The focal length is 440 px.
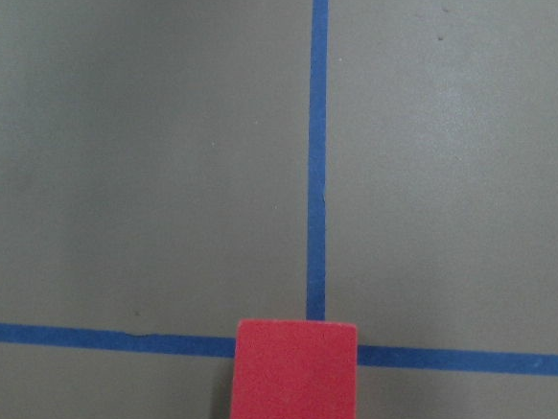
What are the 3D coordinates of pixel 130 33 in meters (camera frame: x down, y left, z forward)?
(-0.116, 0.097, 0.290)

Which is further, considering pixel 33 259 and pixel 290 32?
pixel 290 32

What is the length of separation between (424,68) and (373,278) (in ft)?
0.428

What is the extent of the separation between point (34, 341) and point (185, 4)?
227mm

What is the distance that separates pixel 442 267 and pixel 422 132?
78mm

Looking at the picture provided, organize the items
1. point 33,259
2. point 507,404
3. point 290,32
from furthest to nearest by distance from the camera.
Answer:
point 290,32 → point 33,259 → point 507,404

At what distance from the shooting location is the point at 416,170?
249 millimetres

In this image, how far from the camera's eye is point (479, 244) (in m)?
0.235

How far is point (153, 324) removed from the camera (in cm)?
23.9

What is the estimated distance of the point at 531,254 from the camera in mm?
232

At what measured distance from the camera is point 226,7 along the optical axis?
0.289m

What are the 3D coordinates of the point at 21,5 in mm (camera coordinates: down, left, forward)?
(-142, 178, 304)

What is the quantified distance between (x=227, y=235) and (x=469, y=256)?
0.429ft

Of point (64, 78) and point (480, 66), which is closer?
point (480, 66)

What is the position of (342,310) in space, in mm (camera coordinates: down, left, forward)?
(53, -33, 232)

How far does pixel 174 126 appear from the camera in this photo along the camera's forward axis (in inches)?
10.60

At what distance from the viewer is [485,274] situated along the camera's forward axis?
23.1 centimetres

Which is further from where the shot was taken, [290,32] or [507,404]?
[290,32]

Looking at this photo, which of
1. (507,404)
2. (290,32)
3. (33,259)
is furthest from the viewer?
(290,32)

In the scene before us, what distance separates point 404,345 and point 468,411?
0.042m

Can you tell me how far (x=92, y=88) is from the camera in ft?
0.923

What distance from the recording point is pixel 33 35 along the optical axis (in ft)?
0.972

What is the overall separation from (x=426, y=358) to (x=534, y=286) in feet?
0.222
